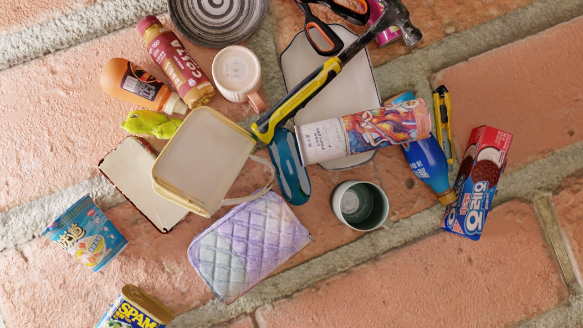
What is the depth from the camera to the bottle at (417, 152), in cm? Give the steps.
Opposite edges: (394, 96), (450, 203)
Physical size parallel to the image plane: about 22.0 cm
Apparent size = sqrt((450 - 394)^2 + (203 - 96)^2) = 121 px
Focal length: about 420 px
Distance = focal length * physical size / apparent size = 420 * 22.0 / 121 = 76.4 cm
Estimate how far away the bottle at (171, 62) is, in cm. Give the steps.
Opposite edges: (143, 18), (206, 104)
Physical size parallel to the image plane: about 18.4 cm
Apparent size = sqrt((206 - 143)^2 + (104 - 18)^2) = 107 px
Distance = focal length * physical size / apparent size = 420 * 18.4 / 107 = 72.2 cm
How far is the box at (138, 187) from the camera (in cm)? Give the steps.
Opposite edges: (116, 147), (182, 221)
Physical size parallel to the image plane: about 17.0 cm
Apparent size = sqrt((182 - 116)^2 + (221 - 147)^2) = 99 px
Distance = focal length * physical size / apparent size = 420 * 17.0 / 99 = 72.1 cm
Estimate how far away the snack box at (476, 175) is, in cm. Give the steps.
Opposite edges: (495, 128), (459, 235)
Physical size parallel to the image plane: about 20.9 cm
Apparent size = sqrt((495 - 459)^2 + (235 - 128)^2) = 113 px
Distance = focal length * physical size / apparent size = 420 * 20.9 / 113 = 77.7 cm
